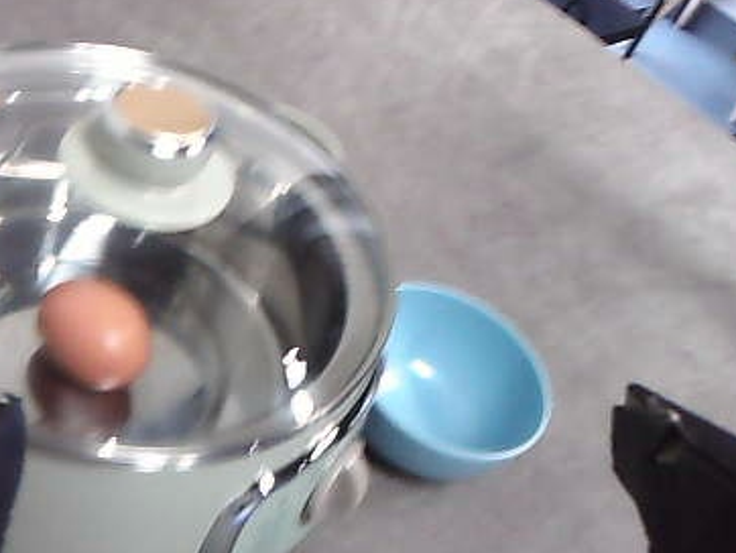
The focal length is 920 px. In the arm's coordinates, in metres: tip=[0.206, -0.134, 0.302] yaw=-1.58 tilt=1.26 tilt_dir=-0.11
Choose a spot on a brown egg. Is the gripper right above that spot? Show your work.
Brown egg: pixel (94, 330)
Going straight down, the gripper lands: below the picture
Error right in the picture ≈ -0.042 m
Error up in the picture ≈ 0.207 m
Picture right, in the arm's axes = (cos(yaw), sin(yaw)) = (cos(-1.58), sin(-1.58)) = (-0.009, -1.000)
Picture up, in the arm's axes = (-sin(yaw), cos(yaw)) = (1.000, -0.009)
Move = error right × picture right + error up × picture up = -0.042 × (-0.009, -1.000) + 0.207 × (1.000, -0.009) = (0.207, 0.040) m
Target = tip + move = (0.206, -0.134) + (0.207, 0.040) = (0.413, -0.094) m
Length of the move = √(0.207² + 0.040²) = 0.211 m
Lined up (within 0.02 m)? 0.211 ≥ 0.02, so no
